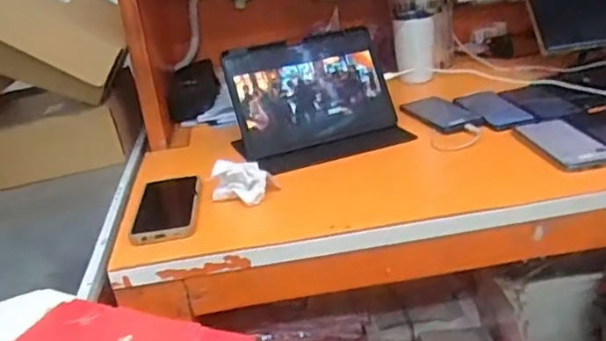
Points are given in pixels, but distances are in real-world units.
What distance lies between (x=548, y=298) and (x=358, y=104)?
0.67 metres

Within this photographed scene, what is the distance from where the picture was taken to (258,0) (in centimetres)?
134.3

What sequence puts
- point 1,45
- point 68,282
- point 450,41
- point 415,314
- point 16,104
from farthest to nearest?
point 415,314, point 450,41, point 16,104, point 1,45, point 68,282

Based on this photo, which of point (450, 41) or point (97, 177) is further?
point (450, 41)

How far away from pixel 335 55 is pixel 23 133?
0.52m

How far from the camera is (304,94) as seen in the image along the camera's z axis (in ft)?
3.27

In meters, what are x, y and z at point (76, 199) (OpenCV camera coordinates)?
(-0.358, 0.045, 1.000)

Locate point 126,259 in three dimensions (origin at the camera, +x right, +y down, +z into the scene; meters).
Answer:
(-0.199, 0.101, 0.715)

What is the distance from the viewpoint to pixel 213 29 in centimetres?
135.7

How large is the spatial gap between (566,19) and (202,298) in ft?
3.41

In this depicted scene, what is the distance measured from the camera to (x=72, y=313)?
60.7 centimetres

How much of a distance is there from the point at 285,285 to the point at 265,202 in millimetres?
127

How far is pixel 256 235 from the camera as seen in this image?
737 mm

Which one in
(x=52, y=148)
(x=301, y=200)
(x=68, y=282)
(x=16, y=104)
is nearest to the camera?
(x=68, y=282)

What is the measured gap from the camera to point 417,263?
75.8cm

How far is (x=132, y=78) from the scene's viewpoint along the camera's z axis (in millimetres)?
1000

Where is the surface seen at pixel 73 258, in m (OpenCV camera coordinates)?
(-0.281, 0.108, 0.774)

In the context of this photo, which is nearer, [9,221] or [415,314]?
[9,221]

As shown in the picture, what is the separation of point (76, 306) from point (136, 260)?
105mm

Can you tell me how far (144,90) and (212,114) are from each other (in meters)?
0.18

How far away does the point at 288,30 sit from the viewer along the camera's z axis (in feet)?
4.43

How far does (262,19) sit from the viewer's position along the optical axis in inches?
53.28

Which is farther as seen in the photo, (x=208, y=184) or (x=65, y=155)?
(x=65, y=155)
